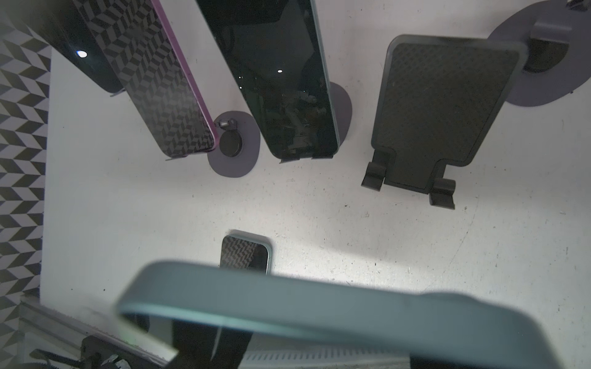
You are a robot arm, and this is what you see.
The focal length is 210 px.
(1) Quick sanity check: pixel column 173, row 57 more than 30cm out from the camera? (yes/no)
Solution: no
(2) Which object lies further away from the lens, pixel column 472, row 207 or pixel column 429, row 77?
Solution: pixel column 472, row 207
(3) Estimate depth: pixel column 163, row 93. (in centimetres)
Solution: 17.8cm
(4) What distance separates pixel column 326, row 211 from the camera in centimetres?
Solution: 23.8cm
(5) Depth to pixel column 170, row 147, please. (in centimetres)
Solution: 20.3cm
